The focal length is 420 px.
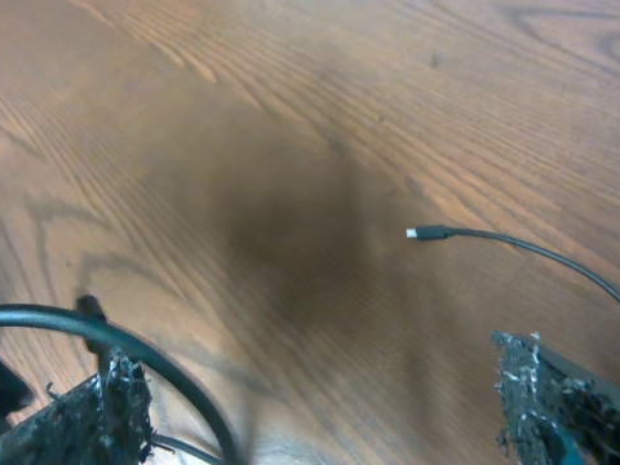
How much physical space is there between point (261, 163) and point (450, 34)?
0.784 ft

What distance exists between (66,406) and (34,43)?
2.176 feet

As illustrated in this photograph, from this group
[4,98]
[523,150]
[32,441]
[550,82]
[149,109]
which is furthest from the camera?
[4,98]

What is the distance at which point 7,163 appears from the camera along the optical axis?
0.44 m

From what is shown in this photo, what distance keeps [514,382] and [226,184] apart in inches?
12.69

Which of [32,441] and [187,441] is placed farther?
[187,441]

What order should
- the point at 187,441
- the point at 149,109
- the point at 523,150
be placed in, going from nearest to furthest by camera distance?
the point at 187,441 → the point at 523,150 → the point at 149,109

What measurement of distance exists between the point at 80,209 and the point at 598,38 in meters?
0.51

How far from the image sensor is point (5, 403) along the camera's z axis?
0.11 m

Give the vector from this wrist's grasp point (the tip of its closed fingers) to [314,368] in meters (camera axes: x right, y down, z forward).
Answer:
(0.003, 0.056, 0.184)

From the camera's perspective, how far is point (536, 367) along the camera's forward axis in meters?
0.08

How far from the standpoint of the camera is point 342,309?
29.6 centimetres

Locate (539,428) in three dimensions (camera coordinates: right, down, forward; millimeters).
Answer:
(38, 33, 69)

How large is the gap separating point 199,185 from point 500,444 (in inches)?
13.28

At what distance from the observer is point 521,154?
33.6 cm

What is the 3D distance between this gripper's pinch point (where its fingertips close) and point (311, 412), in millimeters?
188

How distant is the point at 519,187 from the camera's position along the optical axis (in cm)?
32.1

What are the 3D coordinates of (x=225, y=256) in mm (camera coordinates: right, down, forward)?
(-67, 19, 336)

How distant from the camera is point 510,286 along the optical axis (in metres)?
0.28

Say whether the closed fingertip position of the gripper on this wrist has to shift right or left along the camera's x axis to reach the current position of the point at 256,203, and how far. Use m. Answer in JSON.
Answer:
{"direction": "left", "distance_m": 0.045}

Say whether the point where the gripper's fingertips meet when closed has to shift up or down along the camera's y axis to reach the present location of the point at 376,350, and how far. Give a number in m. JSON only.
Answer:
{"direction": "down", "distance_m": 0.044}

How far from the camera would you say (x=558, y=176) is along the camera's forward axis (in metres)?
0.32

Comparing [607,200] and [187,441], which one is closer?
[187,441]

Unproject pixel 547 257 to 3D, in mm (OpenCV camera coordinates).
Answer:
(165, 17, 289)

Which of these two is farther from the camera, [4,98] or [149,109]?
[4,98]

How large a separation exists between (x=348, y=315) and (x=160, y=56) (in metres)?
0.39

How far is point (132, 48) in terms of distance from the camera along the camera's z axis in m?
0.52
